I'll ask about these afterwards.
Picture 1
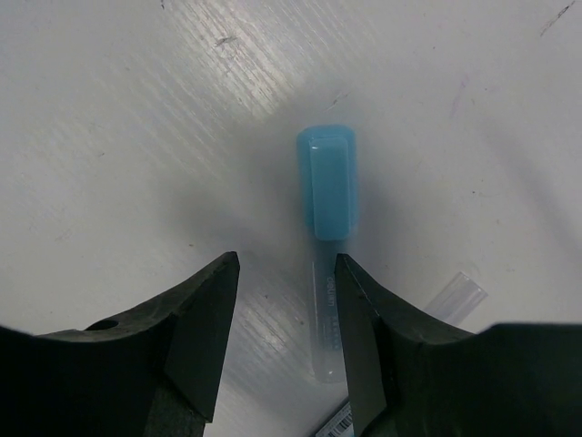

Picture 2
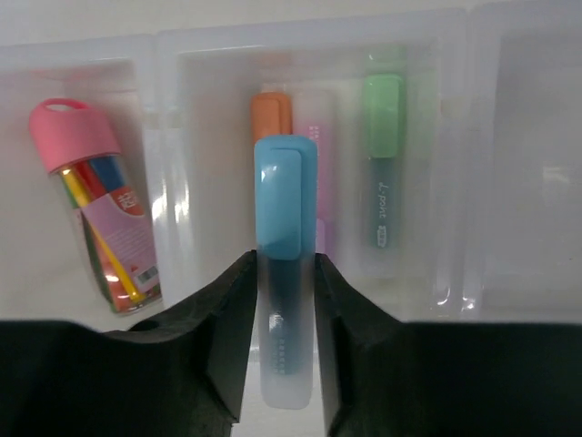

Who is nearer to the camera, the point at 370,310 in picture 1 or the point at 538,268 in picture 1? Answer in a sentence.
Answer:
Between the point at 370,310 in picture 1 and the point at 538,268 in picture 1, the lens is nearest to the point at 370,310 in picture 1.
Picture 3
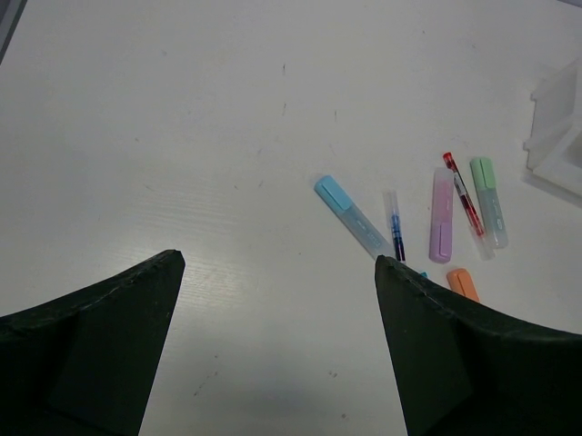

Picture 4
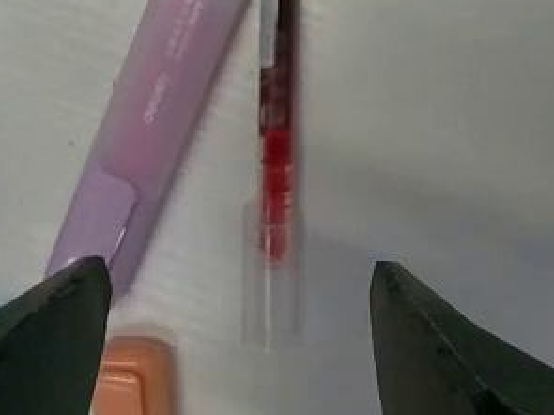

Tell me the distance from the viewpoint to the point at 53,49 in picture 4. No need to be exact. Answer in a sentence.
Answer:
The camera sees the point at 53,49 in picture 4 at a depth of 214 millimeters.
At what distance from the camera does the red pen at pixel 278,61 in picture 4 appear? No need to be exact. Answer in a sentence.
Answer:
The distance from the camera to the red pen at pixel 278,61 in picture 4 is 200 millimeters.
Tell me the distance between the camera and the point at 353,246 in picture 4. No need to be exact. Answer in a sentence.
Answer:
The distance between the camera and the point at 353,246 in picture 4 comes out to 215 millimeters.
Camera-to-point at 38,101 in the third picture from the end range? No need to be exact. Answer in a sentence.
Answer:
The point at 38,101 in the third picture from the end sits 205 millimeters from the camera.
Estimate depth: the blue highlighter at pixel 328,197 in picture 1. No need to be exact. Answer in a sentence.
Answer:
The blue highlighter at pixel 328,197 in picture 1 is at a depth of 148 millimeters.
